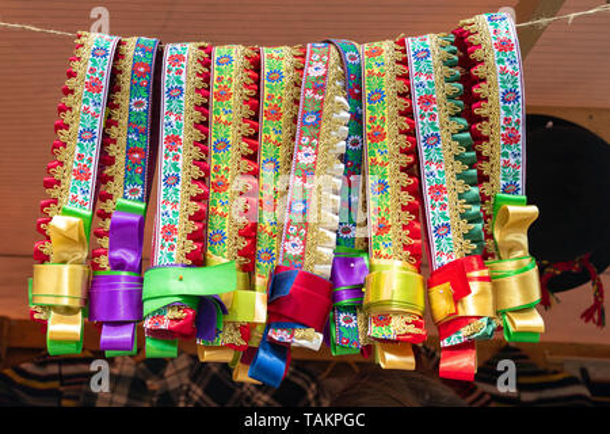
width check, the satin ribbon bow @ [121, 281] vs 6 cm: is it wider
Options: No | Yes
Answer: No
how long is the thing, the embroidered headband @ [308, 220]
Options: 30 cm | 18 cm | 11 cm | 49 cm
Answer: 30 cm
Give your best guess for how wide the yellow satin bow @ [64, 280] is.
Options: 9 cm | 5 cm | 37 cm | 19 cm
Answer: 5 cm
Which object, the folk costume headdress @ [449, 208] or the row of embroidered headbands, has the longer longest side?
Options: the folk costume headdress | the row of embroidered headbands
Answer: the row of embroidered headbands
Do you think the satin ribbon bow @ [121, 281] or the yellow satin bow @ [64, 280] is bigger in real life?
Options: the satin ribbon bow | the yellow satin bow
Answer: the satin ribbon bow
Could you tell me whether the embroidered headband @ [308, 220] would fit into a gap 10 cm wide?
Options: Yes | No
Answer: Yes
